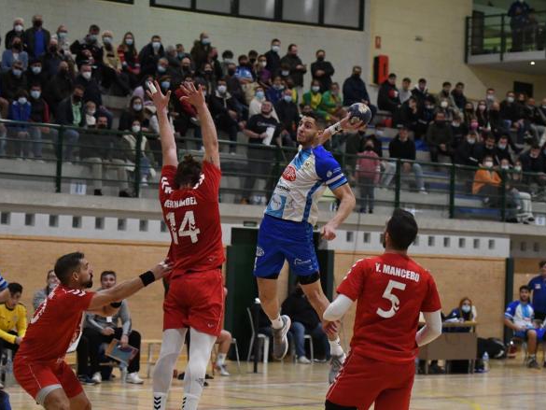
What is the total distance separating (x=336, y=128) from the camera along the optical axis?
11749 millimetres

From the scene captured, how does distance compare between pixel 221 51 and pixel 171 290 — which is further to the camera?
pixel 221 51

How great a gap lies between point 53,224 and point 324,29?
49.3 ft

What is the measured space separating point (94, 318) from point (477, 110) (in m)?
16.5

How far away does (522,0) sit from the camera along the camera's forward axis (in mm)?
37359

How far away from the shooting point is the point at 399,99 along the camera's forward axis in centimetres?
3074

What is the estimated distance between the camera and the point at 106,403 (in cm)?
1457

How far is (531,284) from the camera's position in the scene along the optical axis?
25.9 metres

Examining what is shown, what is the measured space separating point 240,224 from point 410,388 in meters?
14.4

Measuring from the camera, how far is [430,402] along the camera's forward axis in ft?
52.4

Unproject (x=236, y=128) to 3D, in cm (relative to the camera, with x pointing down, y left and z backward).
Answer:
(-160, 76, -2445)

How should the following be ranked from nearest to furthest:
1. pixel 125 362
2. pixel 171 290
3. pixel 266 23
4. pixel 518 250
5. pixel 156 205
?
pixel 171 290 < pixel 125 362 < pixel 156 205 < pixel 518 250 < pixel 266 23

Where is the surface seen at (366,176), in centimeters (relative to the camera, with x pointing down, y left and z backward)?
(-57, -190, -2378)

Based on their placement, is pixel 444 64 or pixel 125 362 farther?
pixel 444 64

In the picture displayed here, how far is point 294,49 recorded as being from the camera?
29.3 meters

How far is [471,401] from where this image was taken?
53.7 feet

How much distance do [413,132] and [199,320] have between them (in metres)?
20.4

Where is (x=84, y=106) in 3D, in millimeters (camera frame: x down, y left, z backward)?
(-1910, 3640, -22554)

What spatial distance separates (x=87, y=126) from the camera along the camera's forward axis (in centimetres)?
2215

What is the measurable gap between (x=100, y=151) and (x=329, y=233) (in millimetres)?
10839

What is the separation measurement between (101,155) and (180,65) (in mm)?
5647

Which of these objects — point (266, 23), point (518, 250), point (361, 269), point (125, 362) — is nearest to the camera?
point (361, 269)

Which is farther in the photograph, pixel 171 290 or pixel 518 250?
pixel 518 250
